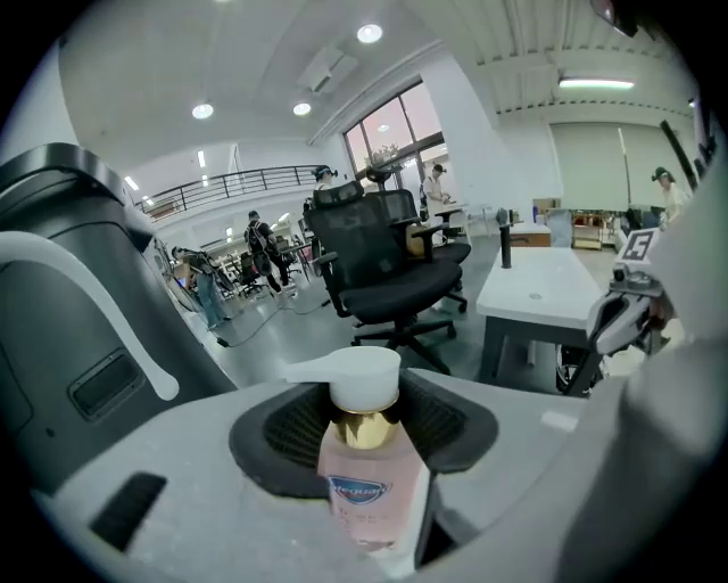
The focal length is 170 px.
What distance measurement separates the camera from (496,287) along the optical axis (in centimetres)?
50.1

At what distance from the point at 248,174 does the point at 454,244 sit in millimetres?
5956

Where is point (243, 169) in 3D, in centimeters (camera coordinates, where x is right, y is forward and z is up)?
(-363.2, 395.0, 352.3)

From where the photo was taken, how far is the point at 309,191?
5.378m

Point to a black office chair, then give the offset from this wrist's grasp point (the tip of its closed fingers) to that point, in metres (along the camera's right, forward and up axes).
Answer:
[387,268], offset (0.139, 0.990, 0.168)

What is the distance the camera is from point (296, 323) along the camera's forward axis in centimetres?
178.3

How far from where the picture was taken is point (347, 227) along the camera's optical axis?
1.054m

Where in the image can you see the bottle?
(367, 489)

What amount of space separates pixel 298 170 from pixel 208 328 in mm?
5461

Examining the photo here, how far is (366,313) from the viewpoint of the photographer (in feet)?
1.890

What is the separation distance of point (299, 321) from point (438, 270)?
5.148ft

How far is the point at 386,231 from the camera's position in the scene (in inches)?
44.27

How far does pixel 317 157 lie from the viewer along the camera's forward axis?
5.417m

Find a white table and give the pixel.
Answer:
(547, 285)

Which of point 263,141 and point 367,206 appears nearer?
point 367,206

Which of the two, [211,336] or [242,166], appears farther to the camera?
[242,166]

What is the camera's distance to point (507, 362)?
56.3 cm

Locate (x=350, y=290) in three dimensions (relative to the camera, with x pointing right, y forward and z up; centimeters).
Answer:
(-6.8, 85.4, -2.5)

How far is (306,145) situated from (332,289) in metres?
7.003

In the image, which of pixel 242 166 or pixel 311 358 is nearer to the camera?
pixel 311 358
